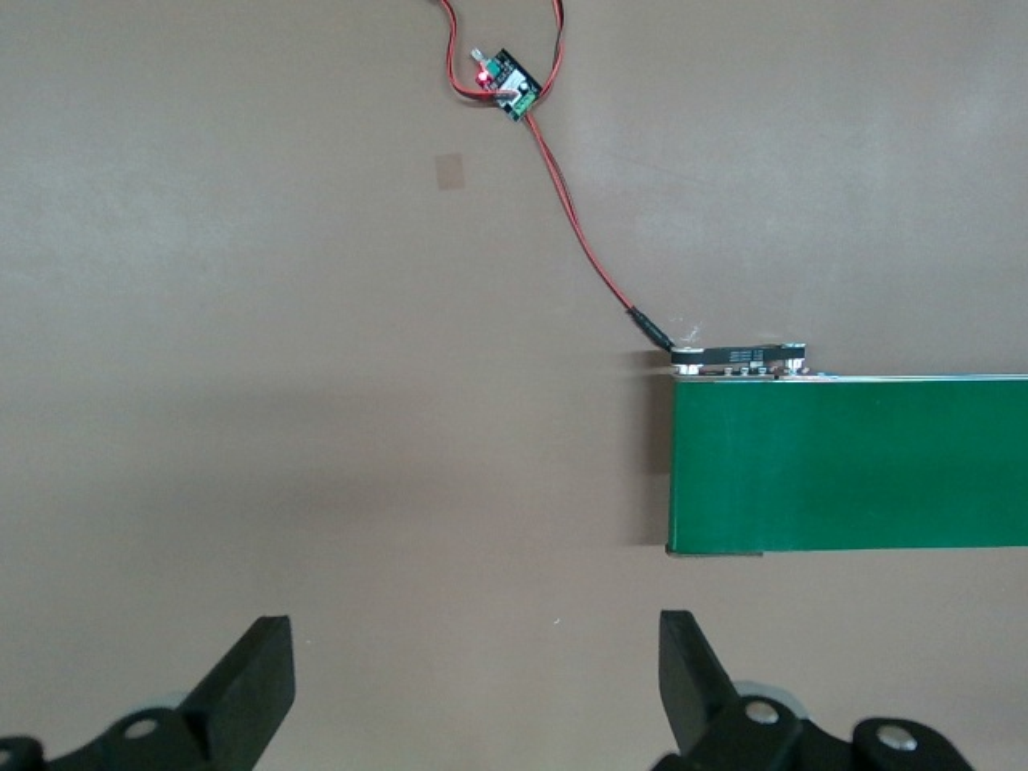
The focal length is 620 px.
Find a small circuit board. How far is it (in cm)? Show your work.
Location: (501, 76)
Opposite edges: (477, 50), (529, 106)
Span in the image = √((529 − 477)² + (106 − 50)²) = 76 px
Physical span ≈ 6.4 cm
Depth = focal length × physical span ÷ span in the image = 620 × 6.4 ÷ 76 = 52.2 cm
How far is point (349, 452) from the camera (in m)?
0.584
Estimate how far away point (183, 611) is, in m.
0.610
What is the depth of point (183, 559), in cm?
60.1
